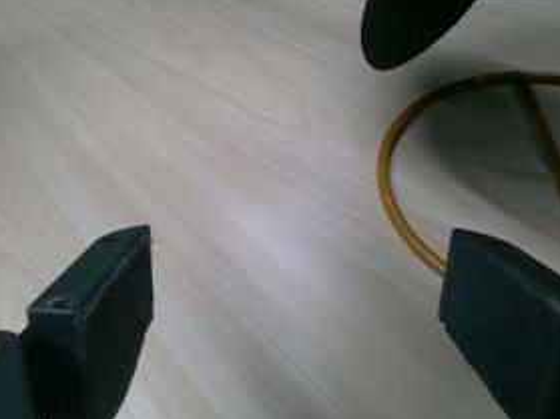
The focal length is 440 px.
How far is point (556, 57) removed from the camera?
26.5cm

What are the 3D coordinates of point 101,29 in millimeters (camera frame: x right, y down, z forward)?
(-146, -148, 350)

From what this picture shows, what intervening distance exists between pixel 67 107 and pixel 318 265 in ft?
0.670

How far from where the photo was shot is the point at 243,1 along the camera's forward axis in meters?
0.358

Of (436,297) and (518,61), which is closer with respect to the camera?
(436,297)

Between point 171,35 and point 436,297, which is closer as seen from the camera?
point 436,297

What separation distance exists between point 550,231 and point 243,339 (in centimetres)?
13.2

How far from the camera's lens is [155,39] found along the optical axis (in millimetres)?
330

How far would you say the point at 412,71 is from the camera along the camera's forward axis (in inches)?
10.59

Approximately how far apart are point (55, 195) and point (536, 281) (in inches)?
8.70

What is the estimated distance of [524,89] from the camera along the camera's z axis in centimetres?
24.8

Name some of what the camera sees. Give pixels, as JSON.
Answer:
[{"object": "gold ring", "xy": [470, 169]}]

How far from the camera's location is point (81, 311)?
0.203ft

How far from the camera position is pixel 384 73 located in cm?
27.0

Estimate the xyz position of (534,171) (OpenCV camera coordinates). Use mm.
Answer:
(117, -17, 208)

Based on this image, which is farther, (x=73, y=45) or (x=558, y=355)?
(x=73, y=45)

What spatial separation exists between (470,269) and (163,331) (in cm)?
11.9

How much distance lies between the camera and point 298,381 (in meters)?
0.151
